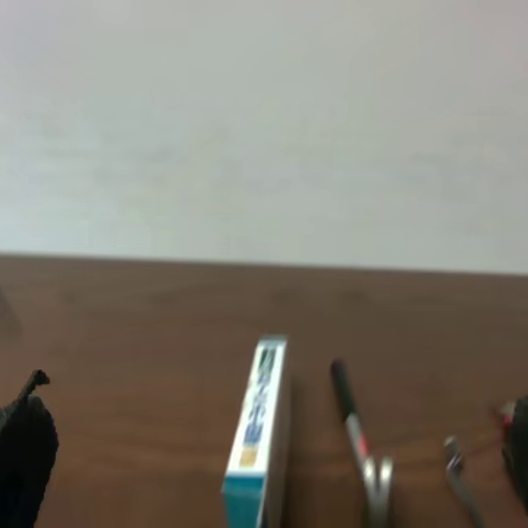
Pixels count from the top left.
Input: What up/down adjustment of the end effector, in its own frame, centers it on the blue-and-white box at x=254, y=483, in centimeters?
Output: down 12.1 cm
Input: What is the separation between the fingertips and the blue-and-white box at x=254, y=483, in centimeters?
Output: 15.3 cm
